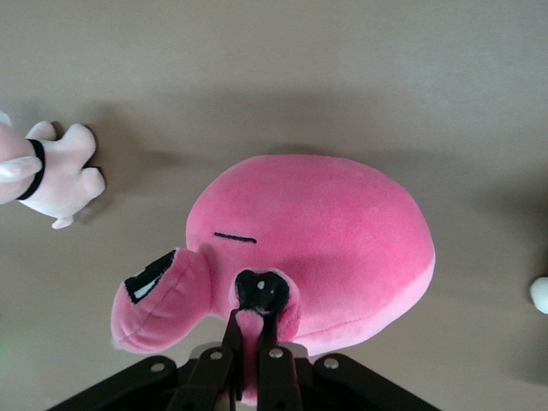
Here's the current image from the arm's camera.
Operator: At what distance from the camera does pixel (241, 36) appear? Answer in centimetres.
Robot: Close to 33.8 centimetres.
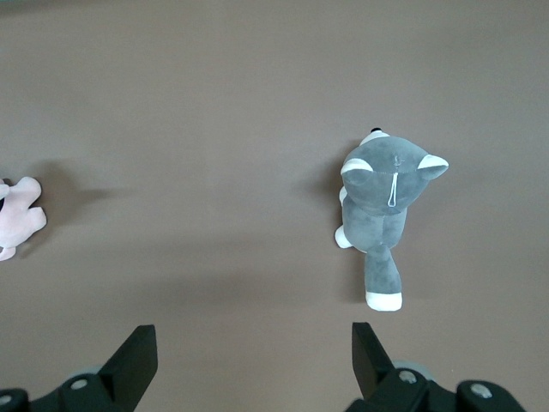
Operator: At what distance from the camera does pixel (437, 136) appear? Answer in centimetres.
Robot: Close to 57.8 centimetres.
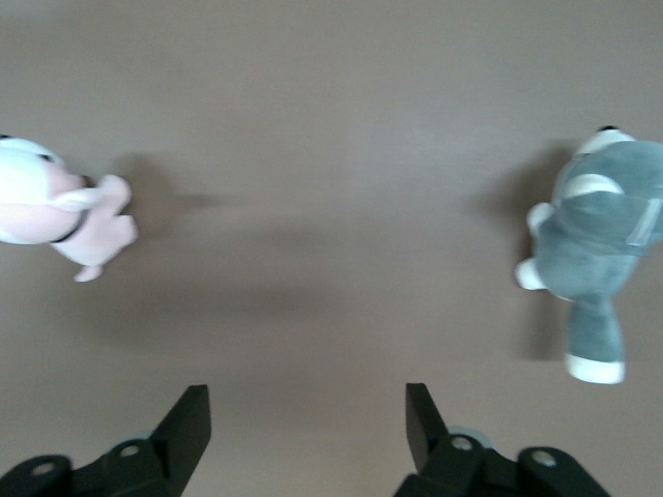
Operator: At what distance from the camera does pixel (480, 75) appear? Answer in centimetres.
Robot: Close to 48.8 centimetres.
